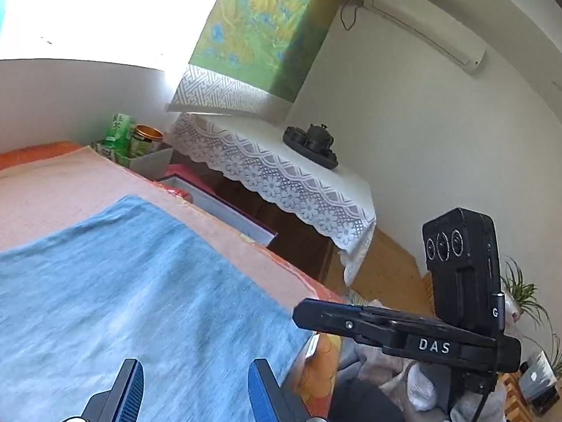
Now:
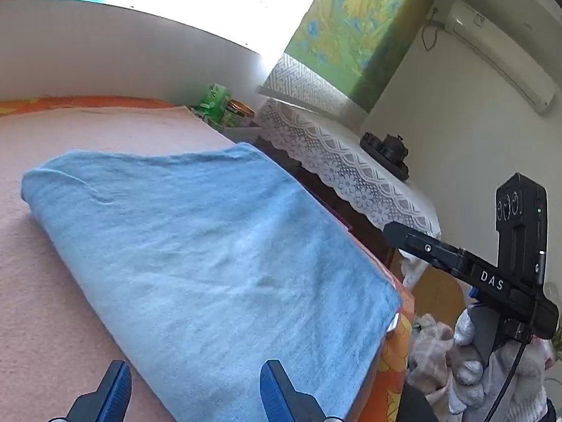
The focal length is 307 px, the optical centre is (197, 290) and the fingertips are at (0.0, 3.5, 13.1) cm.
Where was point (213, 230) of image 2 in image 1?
[87, 317]
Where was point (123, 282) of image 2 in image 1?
[7, 394]
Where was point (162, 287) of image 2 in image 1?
[40, 392]
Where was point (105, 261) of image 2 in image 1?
out of view
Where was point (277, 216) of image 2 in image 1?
[155, 282]
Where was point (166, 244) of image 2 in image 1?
[41, 345]
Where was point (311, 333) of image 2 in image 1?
[193, 402]
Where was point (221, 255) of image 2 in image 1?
[95, 343]
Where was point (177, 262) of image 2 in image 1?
[53, 361]
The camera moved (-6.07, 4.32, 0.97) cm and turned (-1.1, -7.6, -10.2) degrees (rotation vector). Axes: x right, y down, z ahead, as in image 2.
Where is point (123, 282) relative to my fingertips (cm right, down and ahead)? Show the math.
In image 1: (7, 394)
Lens distortion: too large to triangulate
Depth ≈ 15.3 cm
Right of the camera = (x - centre x) * depth / focal length = (123 - 197) * 15.3 / 307 = -3.7 cm
Down from the camera = (y - centre y) * depth / focal length = (282 - 290) * 15.3 / 307 = -0.4 cm
Offset = (right, down, depth) - fingertips = (-3.7, -0.4, 15.3) - (0.0, 3.5, 13.1) = (-3.7, -3.9, 2.2) cm
Between the fingers? no
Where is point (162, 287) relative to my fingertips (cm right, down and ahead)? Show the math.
In image 1: (40, 392)
Lens distortion: too large to triangulate
Depth ≈ 15.9 cm
Right of the camera = (x - centre x) * depth / focal length = (162 - 197) * 15.9 / 307 = -1.8 cm
Down from the camera = (y - centre y) * depth / focal length = (287 - 290) * 15.9 / 307 = -0.2 cm
Offset = (right, down, depth) - fingertips = (-1.8, -0.2, 15.9) - (0.0, 3.5, 13.1) = (-1.8, -3.7, 2.8) cm
Between the fingers? no
